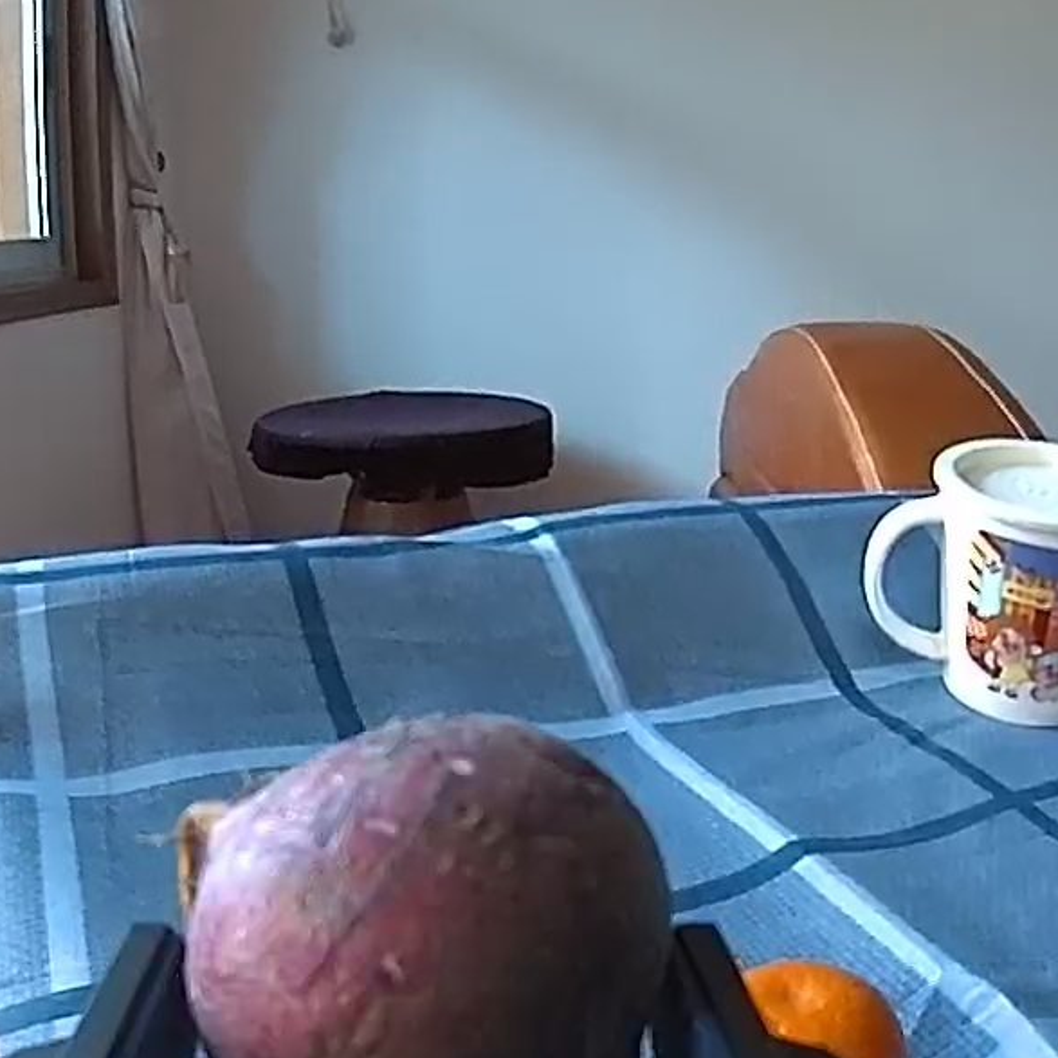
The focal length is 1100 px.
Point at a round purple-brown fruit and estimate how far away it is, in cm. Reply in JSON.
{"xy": [437, 918], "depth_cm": 9.0}
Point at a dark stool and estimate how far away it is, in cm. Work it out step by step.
Position in the image: (417, 455)
Edge pixels: (253, 462), (552, 462)
Apparent size = 552 - 253 = 299 px
Actual size ~ 56.9 cm
Depth = focal length * actual size / apparent size = 1100 * 56.9 / 299 = 209.3 cm
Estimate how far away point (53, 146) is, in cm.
201.3
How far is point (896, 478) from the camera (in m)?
1.200
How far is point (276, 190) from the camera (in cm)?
239.2
